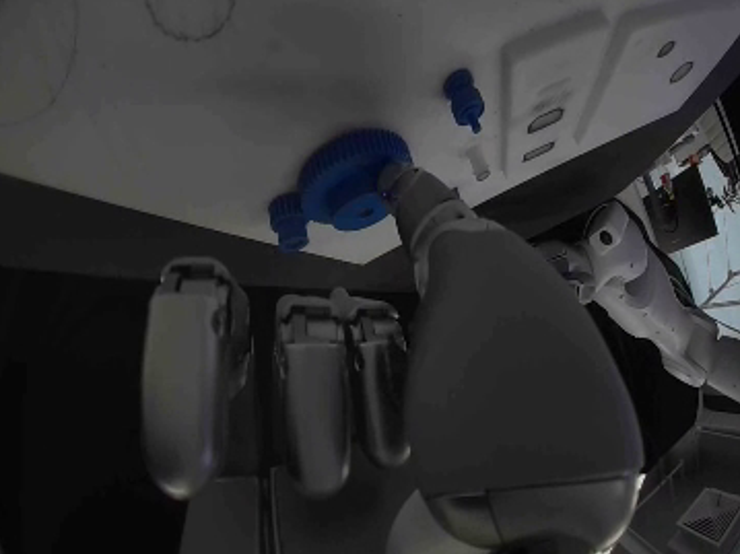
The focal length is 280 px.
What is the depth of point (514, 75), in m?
0.10
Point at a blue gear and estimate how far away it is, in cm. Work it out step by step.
Location: (337, 186)
Opposite edges: (331, 223), (371, 131)
Apparent span = √((371 − 331)² + (223 − 131)²) = 100 px
Actual span ≈ 4.4 cm
Distance from the camera = focal length × actual span / apparent span = 280 × 4.4 / 100 = 12.3 cm
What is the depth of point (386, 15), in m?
0.07
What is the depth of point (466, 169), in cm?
19.1
